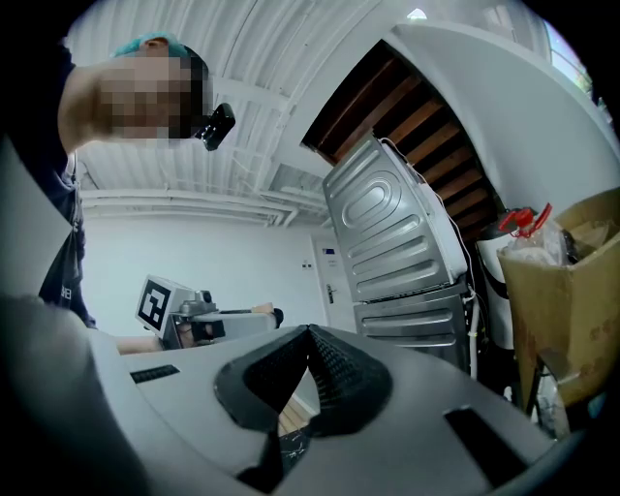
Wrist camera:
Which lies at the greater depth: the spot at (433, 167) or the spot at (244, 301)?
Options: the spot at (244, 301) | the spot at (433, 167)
the spot at (244, 301)
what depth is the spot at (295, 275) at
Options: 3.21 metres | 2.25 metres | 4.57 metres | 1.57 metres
2.25 metres
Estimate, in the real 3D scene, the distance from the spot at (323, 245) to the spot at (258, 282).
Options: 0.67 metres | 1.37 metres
1.37 metres
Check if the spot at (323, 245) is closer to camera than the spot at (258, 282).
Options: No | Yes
No
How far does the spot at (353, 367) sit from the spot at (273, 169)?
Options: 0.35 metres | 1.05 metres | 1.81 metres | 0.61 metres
1.81 metres
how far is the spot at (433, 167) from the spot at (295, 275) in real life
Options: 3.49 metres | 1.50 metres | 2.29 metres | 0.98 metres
2.29 metres
